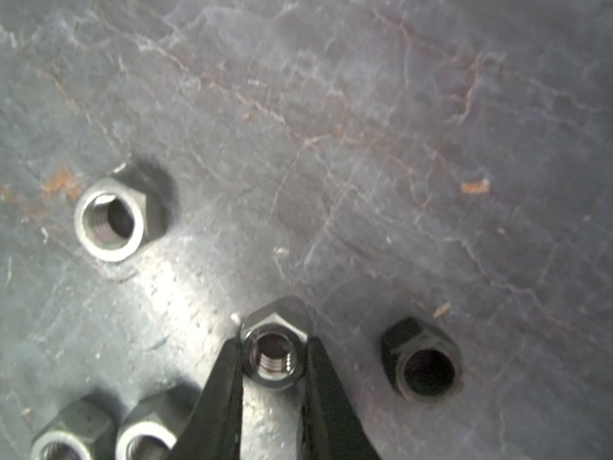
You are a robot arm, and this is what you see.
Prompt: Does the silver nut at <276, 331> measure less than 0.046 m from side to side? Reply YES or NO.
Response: YES

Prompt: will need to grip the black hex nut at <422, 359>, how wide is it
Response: 0.022 m

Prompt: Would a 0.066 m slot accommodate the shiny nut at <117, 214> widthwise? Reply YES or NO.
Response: YES

